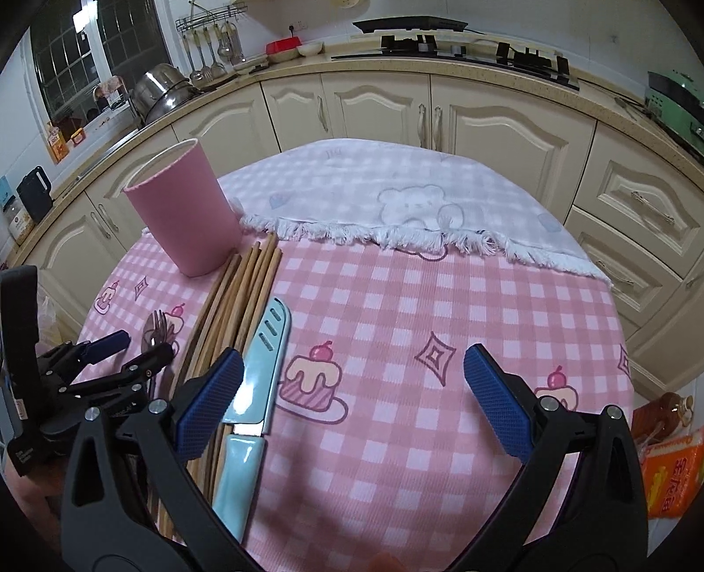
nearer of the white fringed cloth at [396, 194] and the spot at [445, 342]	spot at [445, 342]
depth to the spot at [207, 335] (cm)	18
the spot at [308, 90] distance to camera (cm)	82
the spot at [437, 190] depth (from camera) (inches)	10
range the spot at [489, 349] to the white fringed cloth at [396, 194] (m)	0.17
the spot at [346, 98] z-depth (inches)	29
